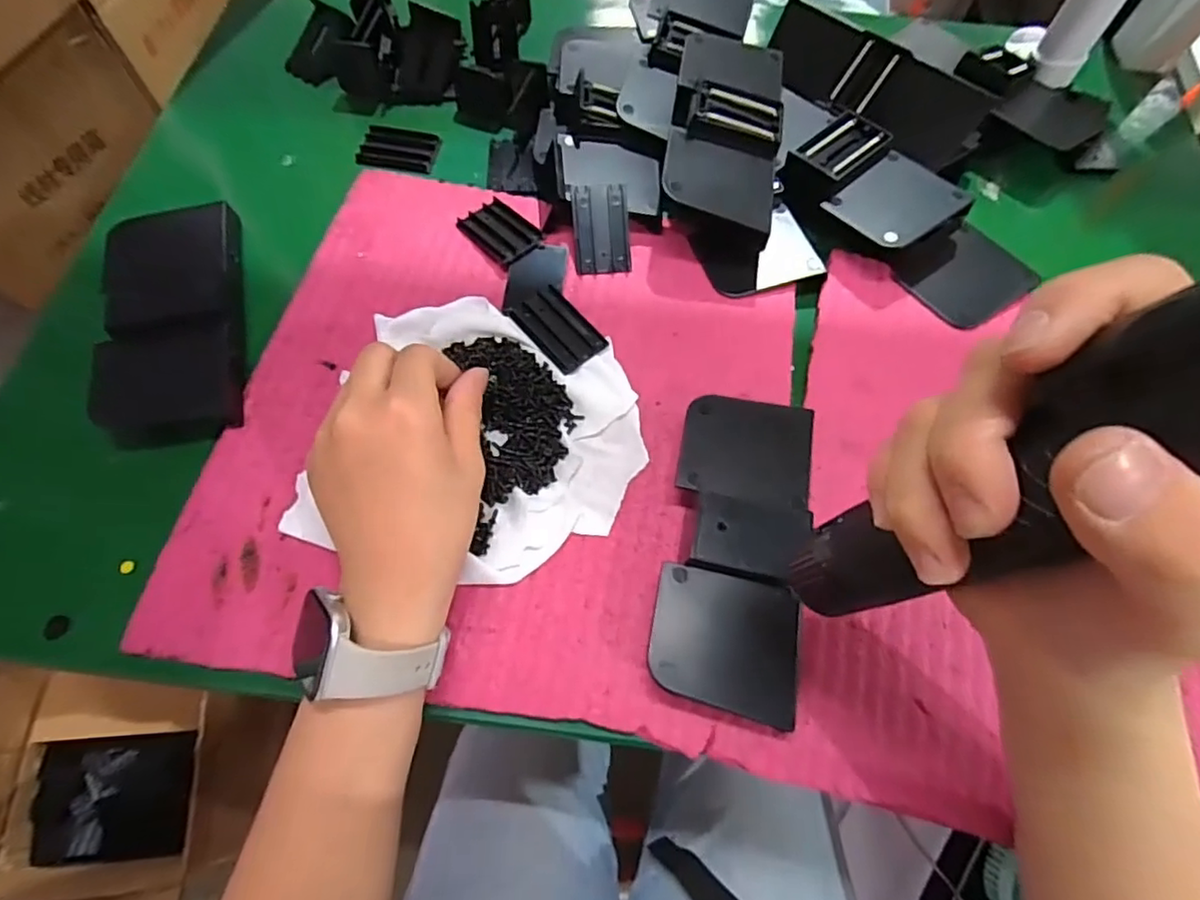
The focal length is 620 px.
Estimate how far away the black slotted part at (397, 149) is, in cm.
45.9
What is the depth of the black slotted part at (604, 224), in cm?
40.1
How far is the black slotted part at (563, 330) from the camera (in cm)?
37.3
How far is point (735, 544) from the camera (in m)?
0.301
